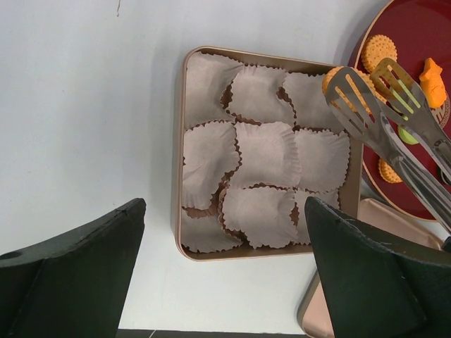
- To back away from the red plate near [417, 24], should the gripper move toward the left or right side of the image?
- Left
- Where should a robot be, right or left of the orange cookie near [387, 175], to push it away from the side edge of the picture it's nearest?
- Right
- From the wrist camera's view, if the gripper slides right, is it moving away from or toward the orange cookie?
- Toward
